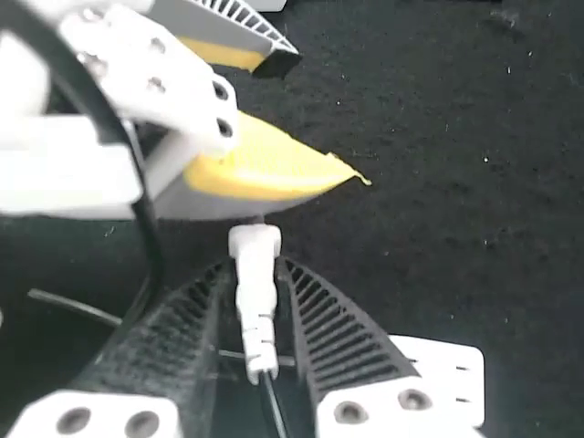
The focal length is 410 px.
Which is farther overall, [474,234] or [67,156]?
[474,234]

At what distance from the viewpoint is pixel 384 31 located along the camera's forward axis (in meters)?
0.240

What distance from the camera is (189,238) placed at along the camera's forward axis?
18.9 cm

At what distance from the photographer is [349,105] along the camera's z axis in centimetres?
22.1

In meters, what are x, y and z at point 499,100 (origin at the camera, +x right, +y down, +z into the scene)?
(0.119, -0.063, 0.232)

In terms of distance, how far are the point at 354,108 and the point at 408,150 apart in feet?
0.118

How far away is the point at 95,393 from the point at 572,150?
252mm

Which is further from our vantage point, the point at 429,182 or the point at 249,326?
the point at 429,182

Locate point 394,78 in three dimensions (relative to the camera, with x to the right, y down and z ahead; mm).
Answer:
(60, -74, 230)

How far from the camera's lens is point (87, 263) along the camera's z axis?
181mm

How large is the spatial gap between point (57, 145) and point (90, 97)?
10 mm

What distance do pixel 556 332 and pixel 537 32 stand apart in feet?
0.585

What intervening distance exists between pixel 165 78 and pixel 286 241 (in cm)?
12.2

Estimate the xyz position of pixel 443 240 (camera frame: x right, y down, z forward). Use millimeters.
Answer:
(76, 13, 201)

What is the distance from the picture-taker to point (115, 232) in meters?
0.186

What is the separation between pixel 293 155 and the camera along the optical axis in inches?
4.54

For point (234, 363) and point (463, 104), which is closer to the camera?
point (234, 363)

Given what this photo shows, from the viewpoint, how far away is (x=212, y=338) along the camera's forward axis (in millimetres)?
97

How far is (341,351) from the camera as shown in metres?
0.089

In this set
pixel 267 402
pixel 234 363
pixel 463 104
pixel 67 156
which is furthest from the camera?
pixel 463 104

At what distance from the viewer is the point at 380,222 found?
0.660 feet

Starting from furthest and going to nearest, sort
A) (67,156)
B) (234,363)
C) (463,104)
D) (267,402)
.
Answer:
1. (463,104)
2. (234,363)
3. (267,402)
4. (67,156)
